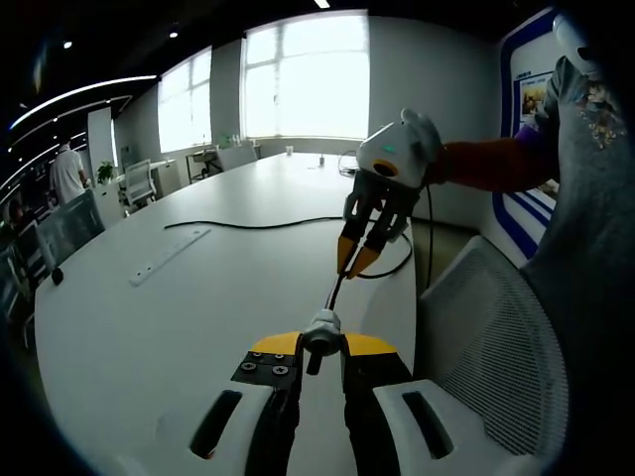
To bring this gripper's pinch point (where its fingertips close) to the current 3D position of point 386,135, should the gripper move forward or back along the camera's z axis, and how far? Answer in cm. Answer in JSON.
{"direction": "forward", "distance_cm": 6.3}

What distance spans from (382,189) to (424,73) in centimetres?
239.8

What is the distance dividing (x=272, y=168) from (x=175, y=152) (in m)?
3.782

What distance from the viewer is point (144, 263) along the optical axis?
1.369 feet

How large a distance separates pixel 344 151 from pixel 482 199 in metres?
1.800

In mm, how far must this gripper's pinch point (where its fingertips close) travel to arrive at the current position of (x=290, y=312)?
233

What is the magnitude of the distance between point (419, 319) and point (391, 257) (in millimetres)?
176

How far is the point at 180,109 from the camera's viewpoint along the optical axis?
3.048 m

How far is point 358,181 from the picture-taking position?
249 mm

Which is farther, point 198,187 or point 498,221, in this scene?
point 498,221

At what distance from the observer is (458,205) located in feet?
6.994

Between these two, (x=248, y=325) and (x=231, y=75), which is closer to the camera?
(x=248, y=325)

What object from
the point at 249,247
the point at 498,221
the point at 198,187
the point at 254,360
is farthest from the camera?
the point at 498,221

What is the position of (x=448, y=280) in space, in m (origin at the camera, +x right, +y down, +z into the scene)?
(0.212, 0.066, 0.298)

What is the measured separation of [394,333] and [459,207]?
2481 mm

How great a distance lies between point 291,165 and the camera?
57.10 inches

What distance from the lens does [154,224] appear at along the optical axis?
2.030 feet

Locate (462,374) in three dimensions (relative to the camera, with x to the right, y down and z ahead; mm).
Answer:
(181, 171, 181)

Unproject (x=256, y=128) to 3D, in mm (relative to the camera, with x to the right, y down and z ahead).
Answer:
(-954, -1655, 2704)

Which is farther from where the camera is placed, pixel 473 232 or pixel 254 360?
pixel 473 232

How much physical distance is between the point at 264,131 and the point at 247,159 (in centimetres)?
136.5

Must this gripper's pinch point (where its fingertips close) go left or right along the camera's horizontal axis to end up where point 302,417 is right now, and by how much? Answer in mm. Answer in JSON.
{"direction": "left", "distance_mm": 26}

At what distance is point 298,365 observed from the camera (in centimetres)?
7.8

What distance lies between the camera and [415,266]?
44.3cm

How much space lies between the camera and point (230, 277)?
0.404 m

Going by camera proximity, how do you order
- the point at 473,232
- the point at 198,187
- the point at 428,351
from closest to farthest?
the point at 428,351, the point at 198,187, the point at 473,232

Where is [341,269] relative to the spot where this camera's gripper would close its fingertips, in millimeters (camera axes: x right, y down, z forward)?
(22, -23, 135)
